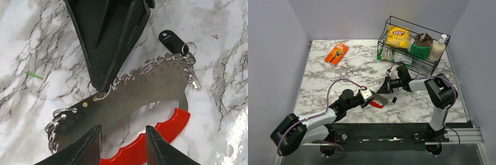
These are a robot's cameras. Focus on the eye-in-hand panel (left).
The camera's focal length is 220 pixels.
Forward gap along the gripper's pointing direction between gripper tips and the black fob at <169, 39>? 16.3 centimetres.
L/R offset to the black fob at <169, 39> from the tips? 5.5 centimetres to the right.
